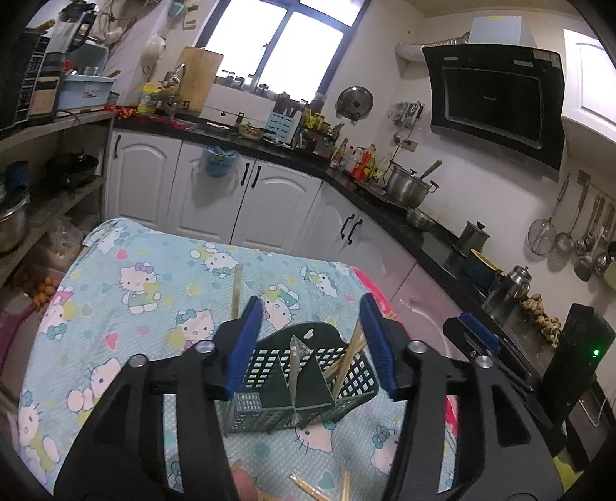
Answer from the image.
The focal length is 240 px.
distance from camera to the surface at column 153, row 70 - 1048 millimetres
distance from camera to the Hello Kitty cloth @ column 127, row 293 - 330 millimetres
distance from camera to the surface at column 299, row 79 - 1555 millimetres
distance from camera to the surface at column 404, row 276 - 746 millimetres
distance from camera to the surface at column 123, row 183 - 982 millimetres
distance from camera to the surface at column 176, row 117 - 1272 millimetres
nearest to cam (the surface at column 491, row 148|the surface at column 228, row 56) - the surface at column 491, row 148
